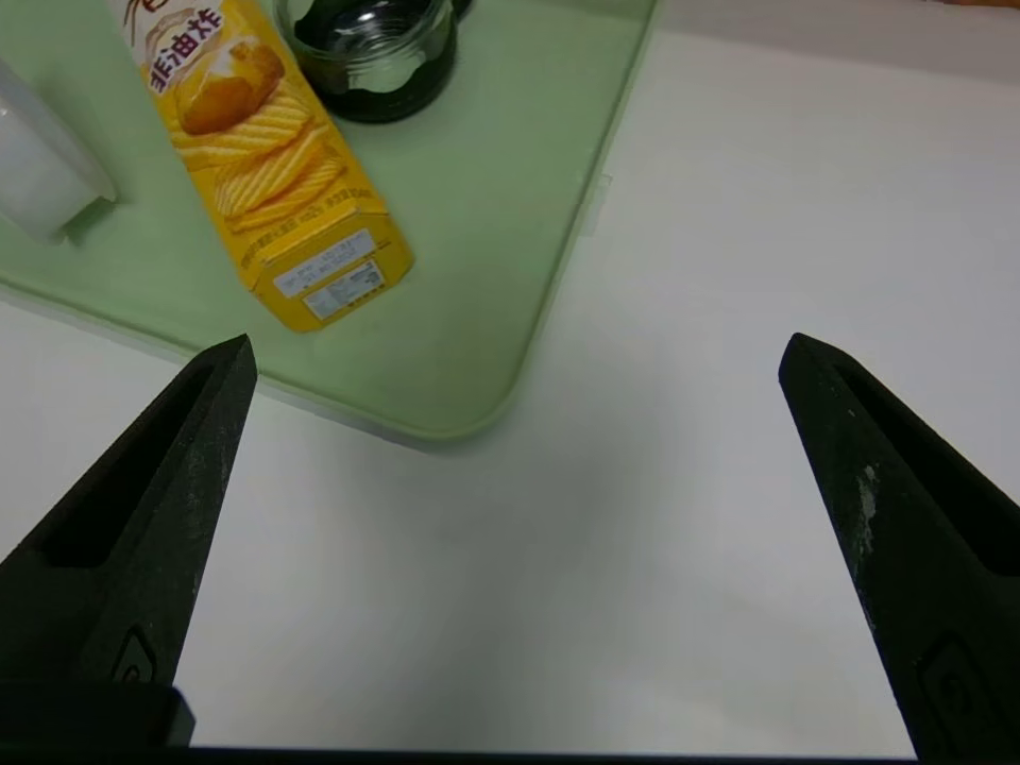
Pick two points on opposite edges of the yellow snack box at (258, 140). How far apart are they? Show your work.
Actual size ≈ 5.8 cm
Edges: (190, 177), (322, 107)
Apparent size = √((322 − 190)² + (177 − 107)²) = 149 px
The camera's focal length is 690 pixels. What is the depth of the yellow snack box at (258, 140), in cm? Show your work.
Distance = focal length × actual size ÷ apparent size = 690 × 5.8 ÷ 149 = 26.9 cm
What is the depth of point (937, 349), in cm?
26.0
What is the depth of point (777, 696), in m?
0.234
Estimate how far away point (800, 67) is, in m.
0.305
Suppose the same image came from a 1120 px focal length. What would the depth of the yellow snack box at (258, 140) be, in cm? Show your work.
Distance = focal length × actual size ÷ apparent size = 1120 × 5.8 ÷ 149 = 43.6 cm
